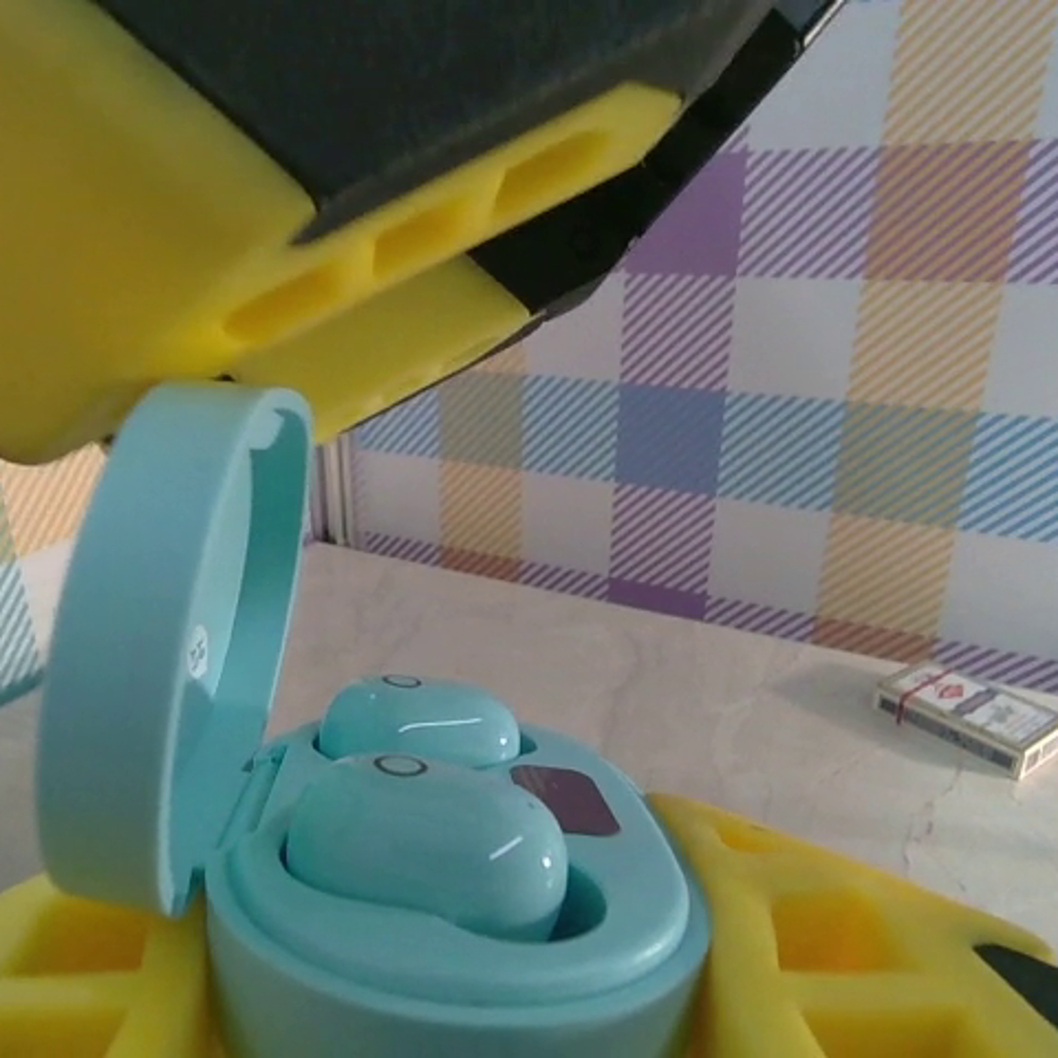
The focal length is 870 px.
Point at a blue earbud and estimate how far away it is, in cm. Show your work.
Position in the image: (452, 843)
Edge pixels: (297, 803), (567, 876)
Size in the image = √((567 - 297)² + (876 - 803)²) = 280 px
Real size ≈ 2.0 cm
Depth = focal length × real size / size in the image = 870 × 2.0 / 280 = 6.2 cm
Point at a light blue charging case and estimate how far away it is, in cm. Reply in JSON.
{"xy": [164, 794], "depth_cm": 5.1}
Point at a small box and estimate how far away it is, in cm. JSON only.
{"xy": [968, 715], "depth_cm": 50.3}
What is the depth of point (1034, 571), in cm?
61.7
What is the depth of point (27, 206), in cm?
5.5
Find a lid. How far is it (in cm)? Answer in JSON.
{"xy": [184, 571], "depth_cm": 4.8}
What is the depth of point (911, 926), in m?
0.06
